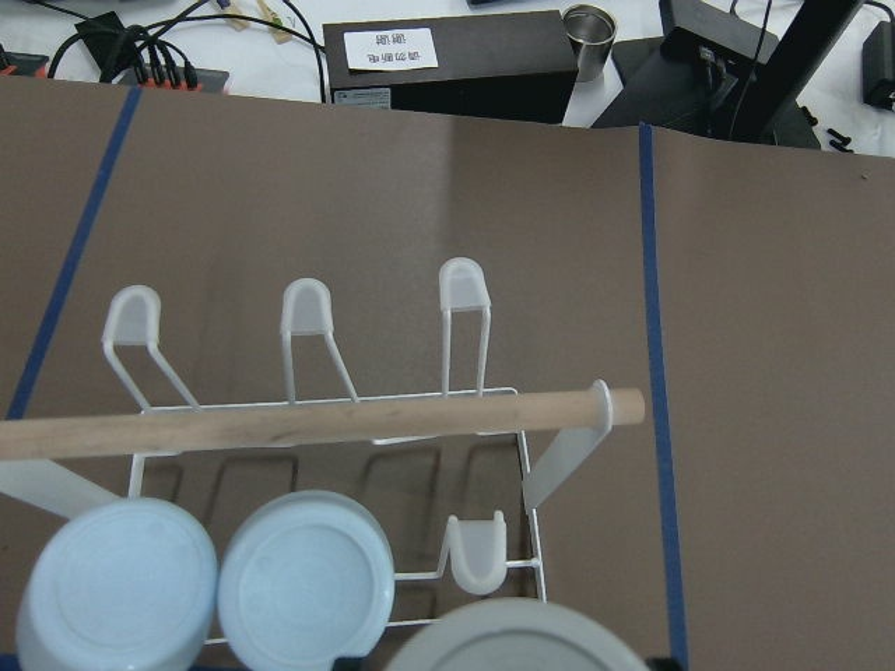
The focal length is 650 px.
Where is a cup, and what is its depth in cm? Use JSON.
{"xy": [589, 24], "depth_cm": 62.9}
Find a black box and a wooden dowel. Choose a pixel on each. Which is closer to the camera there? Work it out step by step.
Black box: pixel (508, 66), depth ≈ 58.5 cm
Wooden dowel: pixel (327, 422), depth ≈ 22.1 cm
Comparison: 22.1 < 58.5
Closer to the camera: wooden dowel
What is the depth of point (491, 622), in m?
0.137
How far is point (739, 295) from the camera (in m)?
0.458
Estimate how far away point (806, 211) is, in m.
0.493
